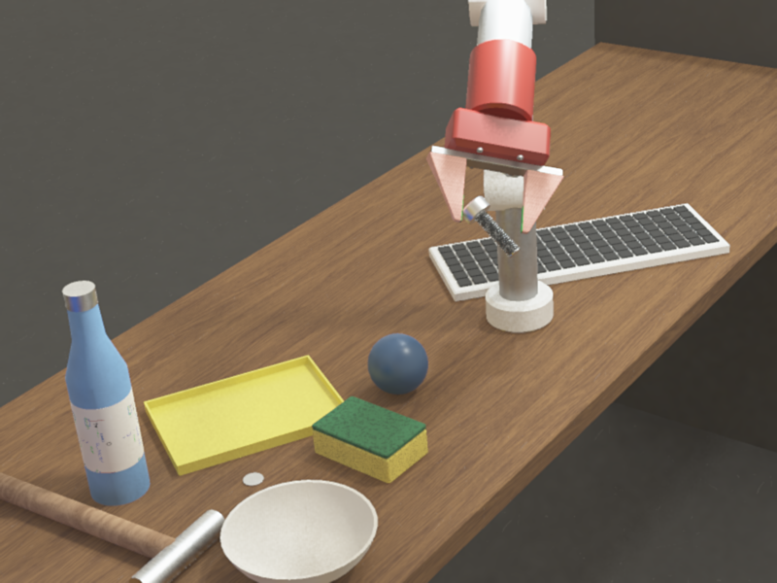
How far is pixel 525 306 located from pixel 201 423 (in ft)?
1.298

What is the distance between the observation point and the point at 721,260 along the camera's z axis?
5.731 ft

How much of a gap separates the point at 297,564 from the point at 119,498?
8.51 inches

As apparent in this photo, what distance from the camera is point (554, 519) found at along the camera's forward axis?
2533 mm

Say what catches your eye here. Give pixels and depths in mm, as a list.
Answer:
- bowl [299,532]: 1327 mm
- tray [242,414]: 1519 mm

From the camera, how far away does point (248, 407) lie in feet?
5.019

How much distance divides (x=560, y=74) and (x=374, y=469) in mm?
1165

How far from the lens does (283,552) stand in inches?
51.36

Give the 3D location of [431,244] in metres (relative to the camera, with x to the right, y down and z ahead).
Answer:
(0.057, -0.062, 1.850)

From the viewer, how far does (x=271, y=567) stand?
4.219 feet

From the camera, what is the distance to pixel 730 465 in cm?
263.2

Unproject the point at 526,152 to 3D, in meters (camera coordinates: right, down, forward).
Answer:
(0.113, -0.114, 1.139)

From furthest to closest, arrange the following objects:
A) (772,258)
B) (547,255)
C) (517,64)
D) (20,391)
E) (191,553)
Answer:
(20,391) > (772,258) > (547,255) > (191,553) > (517,64)

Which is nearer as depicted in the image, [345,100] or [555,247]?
[555,247]

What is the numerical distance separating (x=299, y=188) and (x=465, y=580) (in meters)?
1.747

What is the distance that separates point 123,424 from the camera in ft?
4.465

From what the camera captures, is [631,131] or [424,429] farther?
[631,131]

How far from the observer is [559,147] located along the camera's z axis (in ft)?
6.895
